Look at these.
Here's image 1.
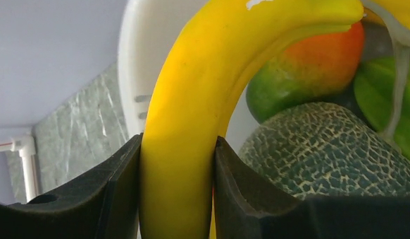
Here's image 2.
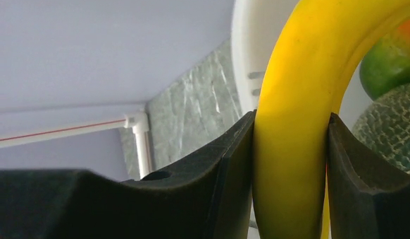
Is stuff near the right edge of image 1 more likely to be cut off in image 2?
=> yes
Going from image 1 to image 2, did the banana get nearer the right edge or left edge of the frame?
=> right edge
